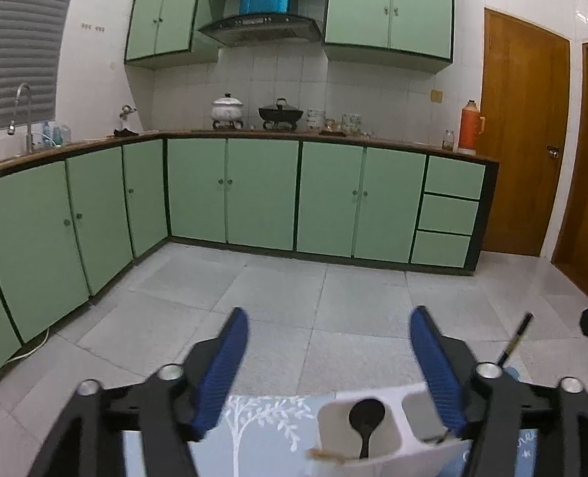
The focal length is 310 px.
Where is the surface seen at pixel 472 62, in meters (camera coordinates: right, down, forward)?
(1.304, -1.339, 1.721)

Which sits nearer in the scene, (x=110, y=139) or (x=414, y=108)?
(x=110, y=139)

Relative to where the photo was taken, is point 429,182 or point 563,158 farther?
point 563,158

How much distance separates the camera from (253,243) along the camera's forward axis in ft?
6.604

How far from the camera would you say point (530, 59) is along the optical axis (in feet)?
5.095

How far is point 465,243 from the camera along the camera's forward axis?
1.708 meters

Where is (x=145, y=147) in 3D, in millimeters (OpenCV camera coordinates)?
(-946, -559, 1697)

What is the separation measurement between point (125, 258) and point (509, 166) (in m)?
2.824

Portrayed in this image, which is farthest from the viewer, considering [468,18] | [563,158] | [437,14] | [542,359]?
[563,158]

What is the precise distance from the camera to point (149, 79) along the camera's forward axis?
2.197 m

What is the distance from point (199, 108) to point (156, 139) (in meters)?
0.666

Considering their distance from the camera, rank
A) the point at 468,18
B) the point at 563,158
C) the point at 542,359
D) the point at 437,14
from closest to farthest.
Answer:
the point at 542,359 → the point at 437,14 → the point at 468,18 → the point at 563,158

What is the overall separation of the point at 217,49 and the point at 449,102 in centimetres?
184.8

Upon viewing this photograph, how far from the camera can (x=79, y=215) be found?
1.200 meters

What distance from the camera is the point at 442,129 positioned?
6.462 feet

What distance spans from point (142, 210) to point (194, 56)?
1.203 metres

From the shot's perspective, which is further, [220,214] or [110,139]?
[220,214]

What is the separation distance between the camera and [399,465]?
0.727ft

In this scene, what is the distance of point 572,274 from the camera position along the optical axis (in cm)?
172.4

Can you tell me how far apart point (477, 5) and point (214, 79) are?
87.16 inches

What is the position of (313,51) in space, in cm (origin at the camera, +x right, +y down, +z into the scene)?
(10.8, -139.1, 196.4)

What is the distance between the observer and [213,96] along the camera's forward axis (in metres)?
2.228

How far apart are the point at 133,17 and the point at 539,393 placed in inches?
108.34
